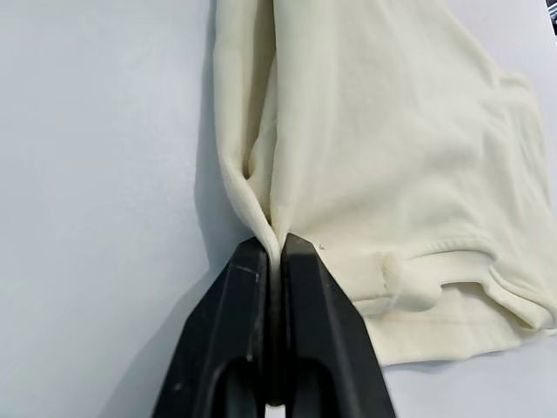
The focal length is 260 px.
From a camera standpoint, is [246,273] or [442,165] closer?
[246,273]

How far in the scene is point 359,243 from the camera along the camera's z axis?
11.0cm

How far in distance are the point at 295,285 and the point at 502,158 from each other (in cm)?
20.2

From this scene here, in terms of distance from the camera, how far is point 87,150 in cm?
7.4

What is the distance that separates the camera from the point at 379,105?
4.75 inches

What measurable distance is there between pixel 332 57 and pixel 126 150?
0.085 meters

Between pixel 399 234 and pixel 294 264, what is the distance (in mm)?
70

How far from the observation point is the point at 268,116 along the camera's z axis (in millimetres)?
93

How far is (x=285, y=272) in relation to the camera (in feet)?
0.245

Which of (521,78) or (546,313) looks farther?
(521,78)

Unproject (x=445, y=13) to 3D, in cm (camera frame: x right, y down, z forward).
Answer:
(11.7, -14.7, 18.3)

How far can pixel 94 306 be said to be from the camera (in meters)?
0.071

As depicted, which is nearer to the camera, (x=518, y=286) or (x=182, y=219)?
(x=182, y=219)

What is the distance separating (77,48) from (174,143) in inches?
1.42

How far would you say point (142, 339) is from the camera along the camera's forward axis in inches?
2.93

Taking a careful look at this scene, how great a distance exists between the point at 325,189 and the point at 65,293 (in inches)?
3.35

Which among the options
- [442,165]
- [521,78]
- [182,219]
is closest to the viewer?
[182,219]

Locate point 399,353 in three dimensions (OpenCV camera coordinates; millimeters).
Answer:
(52, 55, 113)

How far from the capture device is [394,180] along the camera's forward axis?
0.393 ft

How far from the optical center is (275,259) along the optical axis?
0.268ft

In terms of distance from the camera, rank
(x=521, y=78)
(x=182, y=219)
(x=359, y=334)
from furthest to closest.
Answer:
1. (x=521, y=78)
2. (x=182, y=219)
3. (x=359, y=334)

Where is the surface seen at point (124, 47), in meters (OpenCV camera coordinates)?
(-0.047, -0.054, 0.081)
